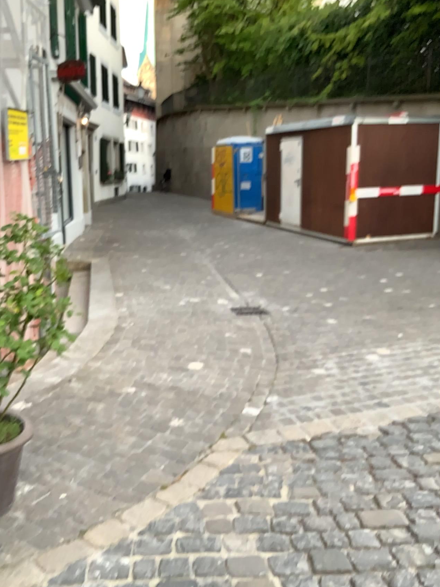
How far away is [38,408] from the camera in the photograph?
11.9 feet

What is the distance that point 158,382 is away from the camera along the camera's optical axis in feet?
13.5

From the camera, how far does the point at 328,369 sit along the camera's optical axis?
14.7 feet

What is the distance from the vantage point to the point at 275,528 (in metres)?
2.48

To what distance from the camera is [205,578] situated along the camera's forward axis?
84.8 inches

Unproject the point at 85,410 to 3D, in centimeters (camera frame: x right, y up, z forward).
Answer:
(-86, -75, 359)

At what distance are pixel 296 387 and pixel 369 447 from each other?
0.95 metres

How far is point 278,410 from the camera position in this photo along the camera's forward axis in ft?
12.2

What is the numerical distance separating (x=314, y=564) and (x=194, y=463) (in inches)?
37.3

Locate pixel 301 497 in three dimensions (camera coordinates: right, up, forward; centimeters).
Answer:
(39, -98, 274)

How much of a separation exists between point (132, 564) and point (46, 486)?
0.72m

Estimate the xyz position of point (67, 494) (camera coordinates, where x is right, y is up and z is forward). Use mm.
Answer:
(-721, -946, 2663)

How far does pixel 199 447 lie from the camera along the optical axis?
3.20 metres

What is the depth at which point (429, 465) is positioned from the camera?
3028 mm

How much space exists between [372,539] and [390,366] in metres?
2.26

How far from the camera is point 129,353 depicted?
15.4ft
